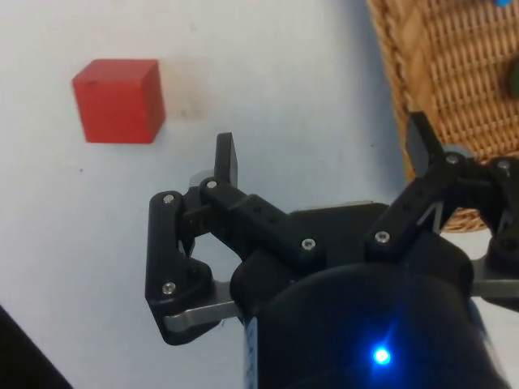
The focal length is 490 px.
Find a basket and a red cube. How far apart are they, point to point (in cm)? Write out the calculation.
Basket: pixel (449, 50), depth ≈ 34.9 cm
Red cube: pixel (119, 100), depth ≈ 34.8 cm
Difference across the image ≈ 23.4 cm
Depth difference = 34.9 - 34.8 = 0.1 cm
Straight-line distance = sqrt(difference across the image^2 + depth difference^2) = sqrt(23.4^2 + 0.1^2) = 23.4 cm
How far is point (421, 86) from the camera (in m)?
0.342
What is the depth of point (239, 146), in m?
0.418
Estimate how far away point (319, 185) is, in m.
0.434
